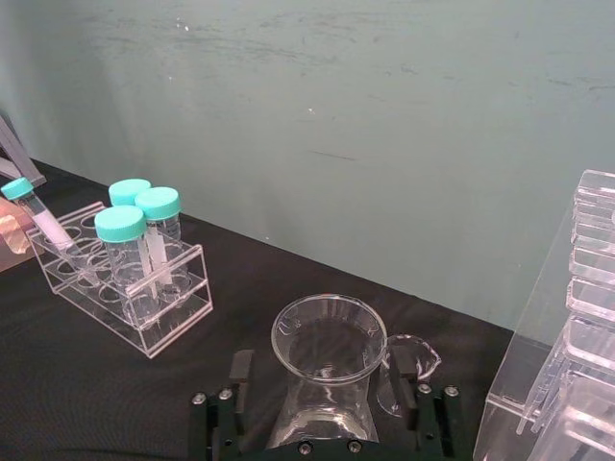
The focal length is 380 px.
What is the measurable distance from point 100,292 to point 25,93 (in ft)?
4.606

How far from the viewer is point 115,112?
1106mm

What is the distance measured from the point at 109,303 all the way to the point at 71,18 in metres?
1.008

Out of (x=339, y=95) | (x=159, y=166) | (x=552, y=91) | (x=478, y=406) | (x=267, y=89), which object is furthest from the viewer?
(x=159, y=166)

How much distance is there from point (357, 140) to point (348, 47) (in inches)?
6.57

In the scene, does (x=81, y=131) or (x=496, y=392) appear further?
(x=81, y=131)

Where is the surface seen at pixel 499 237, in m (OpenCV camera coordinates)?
(0.345, 0.011, 0.673)

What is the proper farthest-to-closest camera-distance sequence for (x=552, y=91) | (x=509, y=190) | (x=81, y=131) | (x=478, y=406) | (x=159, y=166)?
(x=81, y=131) → (x=159, y=166) → (x=509, y=190) → (x=552, y=91) → (x=478, y=406)

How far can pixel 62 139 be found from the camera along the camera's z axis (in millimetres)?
1360

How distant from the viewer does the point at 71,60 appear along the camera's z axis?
3.590 ft

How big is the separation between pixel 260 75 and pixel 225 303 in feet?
1.867

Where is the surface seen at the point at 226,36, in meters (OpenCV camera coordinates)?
(-0.166, -0.408, 0.783)

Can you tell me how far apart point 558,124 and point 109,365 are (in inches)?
24.83

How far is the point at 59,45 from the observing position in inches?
42.87

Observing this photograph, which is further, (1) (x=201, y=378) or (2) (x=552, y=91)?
(2) (x=552, y=91)

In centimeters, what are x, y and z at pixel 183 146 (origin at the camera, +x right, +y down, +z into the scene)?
(-33.2, -23.1, 102.2)

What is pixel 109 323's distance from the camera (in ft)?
1.153

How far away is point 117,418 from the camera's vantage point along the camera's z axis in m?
0.273

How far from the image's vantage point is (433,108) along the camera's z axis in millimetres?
627

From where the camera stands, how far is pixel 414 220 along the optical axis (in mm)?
753

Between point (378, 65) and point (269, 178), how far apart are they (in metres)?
0.373

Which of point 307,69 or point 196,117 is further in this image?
point 196,117

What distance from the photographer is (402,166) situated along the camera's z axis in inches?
27.97
